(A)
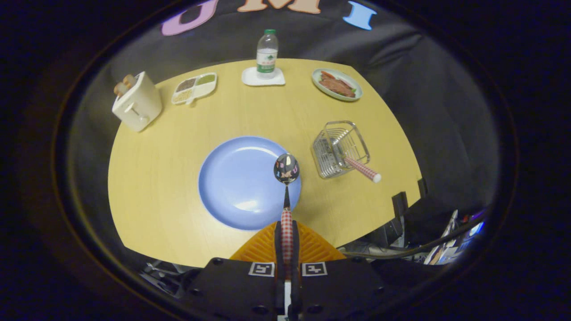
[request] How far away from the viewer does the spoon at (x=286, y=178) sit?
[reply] 19.1 centimeters.
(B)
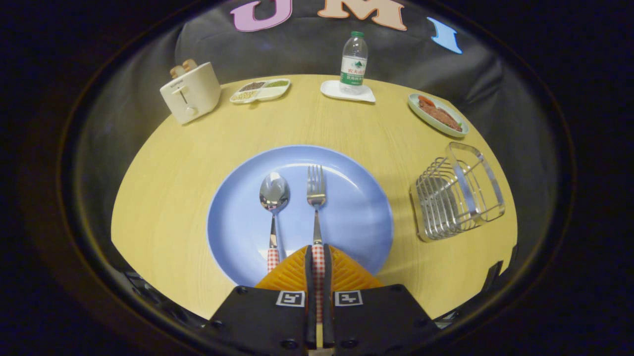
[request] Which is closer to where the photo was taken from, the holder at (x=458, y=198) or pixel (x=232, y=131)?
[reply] The holder at (x=458, y=198).
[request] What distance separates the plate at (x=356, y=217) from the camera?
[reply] 17.5 centimeters.
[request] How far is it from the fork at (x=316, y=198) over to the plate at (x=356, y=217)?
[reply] 5.2 centimeters.
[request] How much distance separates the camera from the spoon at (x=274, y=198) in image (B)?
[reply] 18.2 centimeters.
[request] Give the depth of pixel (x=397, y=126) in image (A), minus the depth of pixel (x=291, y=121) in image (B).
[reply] 16.5 centimeters.
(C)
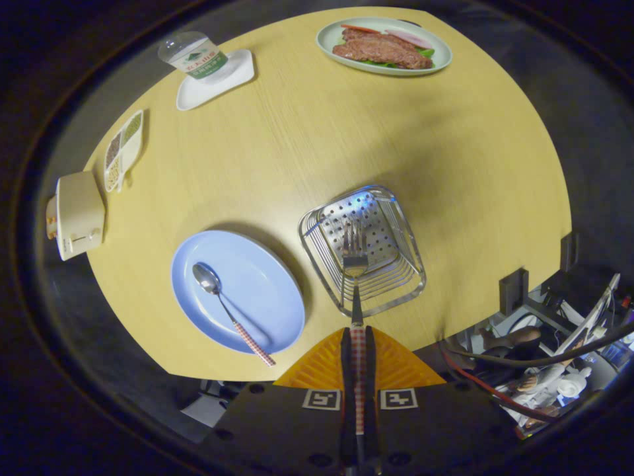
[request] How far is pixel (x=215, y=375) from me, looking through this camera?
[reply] 35.7 centimeters.
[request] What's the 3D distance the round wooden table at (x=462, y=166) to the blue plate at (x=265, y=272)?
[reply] 30.0 centimeters.
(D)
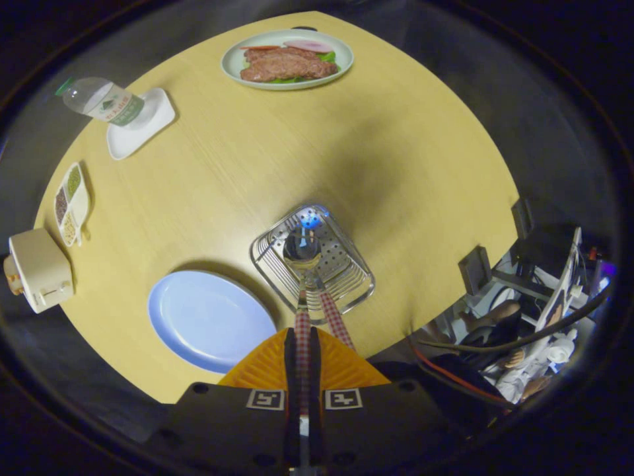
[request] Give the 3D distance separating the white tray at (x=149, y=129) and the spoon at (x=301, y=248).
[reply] 32.6 centimeters.
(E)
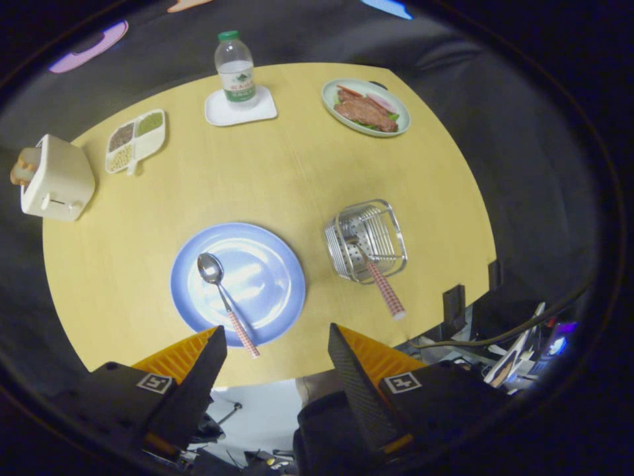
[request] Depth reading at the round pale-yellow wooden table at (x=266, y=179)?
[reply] 34.1 centimeters.
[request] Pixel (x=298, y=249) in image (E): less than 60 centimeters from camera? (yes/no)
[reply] Yes.
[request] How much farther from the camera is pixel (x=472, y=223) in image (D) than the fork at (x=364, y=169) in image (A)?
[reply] 9.6 centimeters.
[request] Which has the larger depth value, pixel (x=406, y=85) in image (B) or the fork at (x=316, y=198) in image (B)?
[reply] Pixel (x=406, y=85) in image (B).
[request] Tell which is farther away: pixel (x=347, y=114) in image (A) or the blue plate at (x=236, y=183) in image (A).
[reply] Pixel (x=347, y=114) in image (A).
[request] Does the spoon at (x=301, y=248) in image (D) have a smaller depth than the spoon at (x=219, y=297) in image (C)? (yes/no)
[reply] Yes.
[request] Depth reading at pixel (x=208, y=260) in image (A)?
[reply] 21.4 centimeters.
